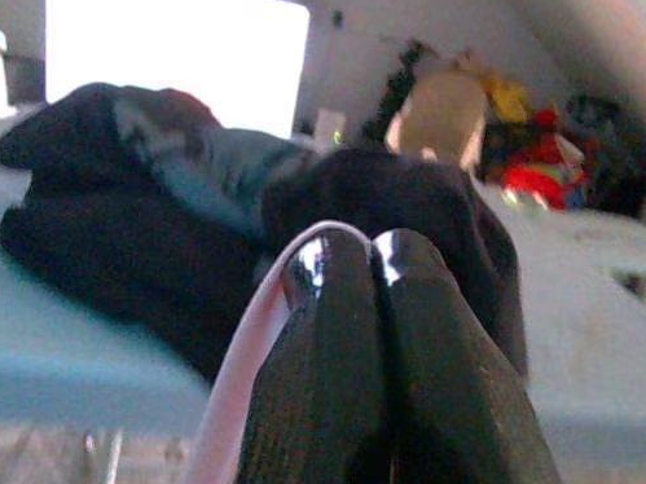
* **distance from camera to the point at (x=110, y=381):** 253 mm
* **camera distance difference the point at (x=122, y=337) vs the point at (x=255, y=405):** 200 mm
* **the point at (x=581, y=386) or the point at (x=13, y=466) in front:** the point at (x=581, y=386)
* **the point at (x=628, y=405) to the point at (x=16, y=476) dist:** 1117 mm
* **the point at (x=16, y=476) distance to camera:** 1034 mm
